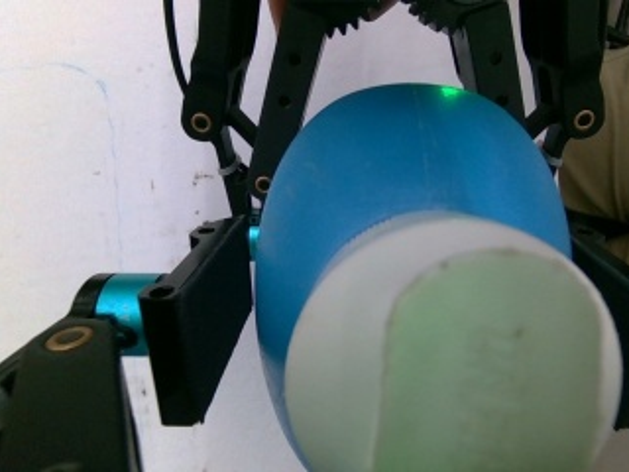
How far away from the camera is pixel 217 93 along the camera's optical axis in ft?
0.494

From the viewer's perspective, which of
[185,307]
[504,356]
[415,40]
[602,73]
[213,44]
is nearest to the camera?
[504,356]

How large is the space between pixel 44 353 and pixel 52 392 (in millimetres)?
11

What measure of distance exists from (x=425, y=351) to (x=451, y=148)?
0.104 feet

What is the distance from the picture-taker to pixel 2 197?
31.3 cm

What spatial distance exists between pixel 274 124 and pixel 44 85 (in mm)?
238

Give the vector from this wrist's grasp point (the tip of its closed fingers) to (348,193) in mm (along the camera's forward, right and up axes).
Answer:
(-46, -14, 14)

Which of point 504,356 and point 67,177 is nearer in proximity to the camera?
point 504,356

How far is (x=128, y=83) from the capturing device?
11.84 inches

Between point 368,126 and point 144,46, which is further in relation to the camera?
point 144,46

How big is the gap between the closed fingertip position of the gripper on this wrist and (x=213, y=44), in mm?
94

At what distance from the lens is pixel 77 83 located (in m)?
0.304

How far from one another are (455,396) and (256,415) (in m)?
0.270

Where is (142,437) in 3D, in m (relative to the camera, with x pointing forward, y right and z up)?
(0.310, -0.120, -0.142)

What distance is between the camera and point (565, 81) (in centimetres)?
13.5

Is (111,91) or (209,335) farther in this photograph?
(111,91)

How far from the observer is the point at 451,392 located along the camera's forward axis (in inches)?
2.39

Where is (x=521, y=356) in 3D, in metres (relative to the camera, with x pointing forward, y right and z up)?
(0.059, 0.030, -0.018)

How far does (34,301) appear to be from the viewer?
0.314 m

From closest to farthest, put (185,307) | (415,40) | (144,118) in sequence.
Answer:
(185,307)
(415,40)
(144,118)

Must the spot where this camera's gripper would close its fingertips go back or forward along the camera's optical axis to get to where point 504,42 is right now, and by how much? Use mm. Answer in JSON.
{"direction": "forward", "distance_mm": 27}

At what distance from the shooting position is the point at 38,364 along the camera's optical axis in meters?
0.067

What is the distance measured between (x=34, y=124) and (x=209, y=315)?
0.292 meters

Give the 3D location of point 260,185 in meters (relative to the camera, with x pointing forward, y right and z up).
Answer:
(0.162, -0.020, 0.019)

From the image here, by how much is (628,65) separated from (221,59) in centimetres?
40.8

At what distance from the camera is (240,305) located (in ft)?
0.376

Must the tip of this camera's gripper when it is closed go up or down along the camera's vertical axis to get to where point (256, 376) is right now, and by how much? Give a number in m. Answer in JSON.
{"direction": "down", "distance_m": 0.090}
